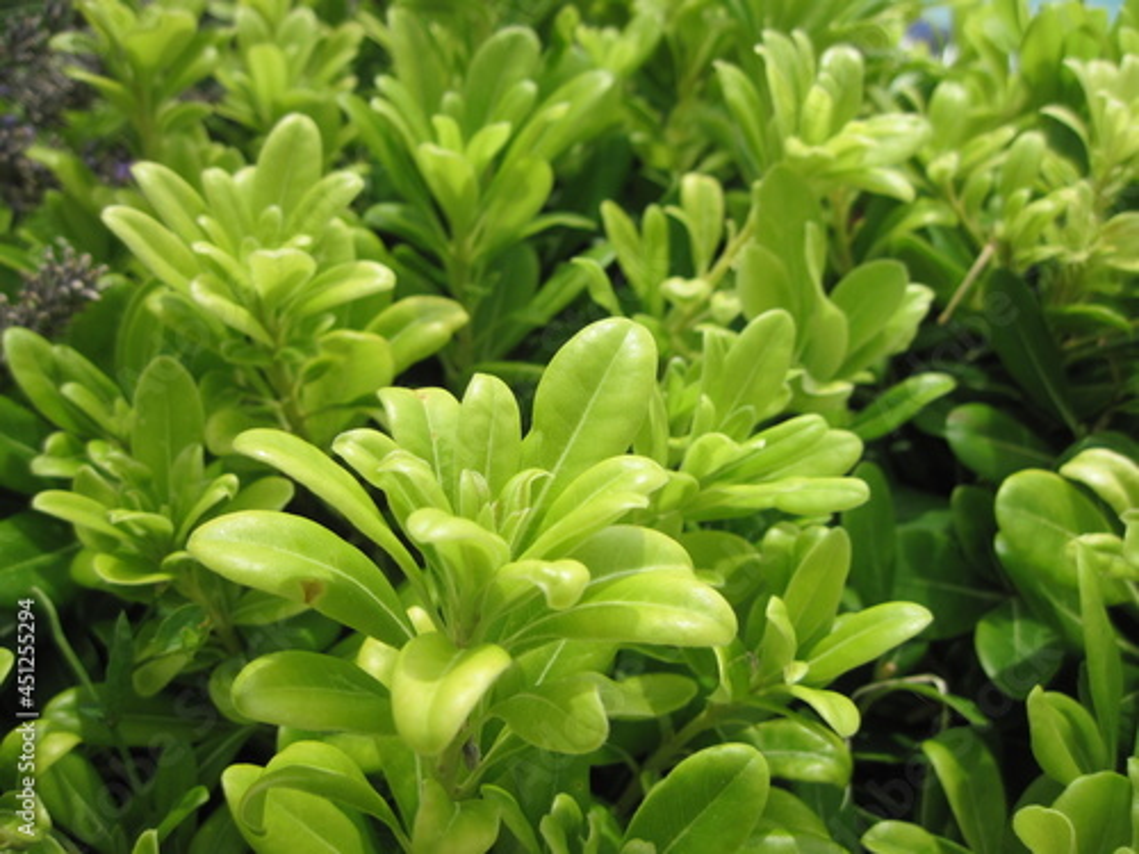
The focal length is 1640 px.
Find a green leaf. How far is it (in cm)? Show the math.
Pixel: (304, 570)
Edge pixels: (203, 524), (406, 616)
Size in the image = √((406 - 203)² + (616 - 524)²) = 223 px
True size ≈ 5.8 cm
Distance from the camera = focal length × true size / size in the image = 1640 × 5.8 / 223 = 42.7 cm
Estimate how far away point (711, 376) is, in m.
0.514
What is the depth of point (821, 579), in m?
0.489
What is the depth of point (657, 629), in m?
0.408
